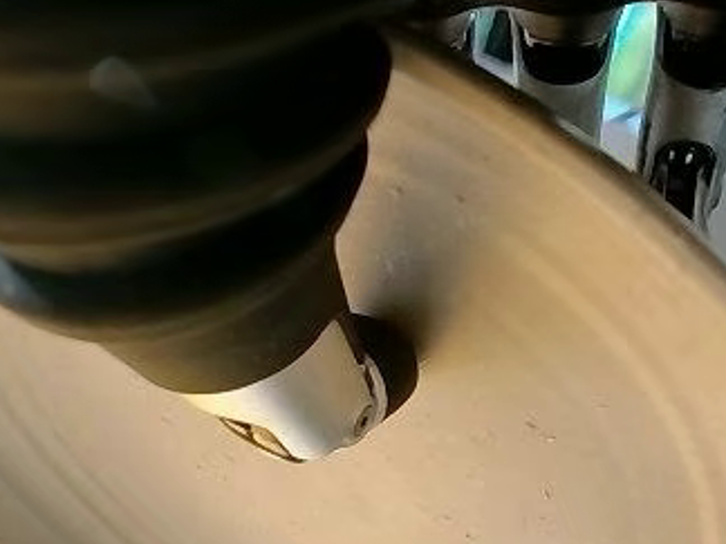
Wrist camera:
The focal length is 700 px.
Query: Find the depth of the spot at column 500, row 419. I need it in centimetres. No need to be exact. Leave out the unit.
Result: 12
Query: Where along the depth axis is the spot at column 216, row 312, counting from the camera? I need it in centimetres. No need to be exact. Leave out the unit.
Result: 6
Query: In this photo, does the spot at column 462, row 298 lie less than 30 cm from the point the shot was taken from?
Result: Yes.
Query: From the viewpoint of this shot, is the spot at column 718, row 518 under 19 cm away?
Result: Yes.
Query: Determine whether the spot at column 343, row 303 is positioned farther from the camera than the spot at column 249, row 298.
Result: Yes.
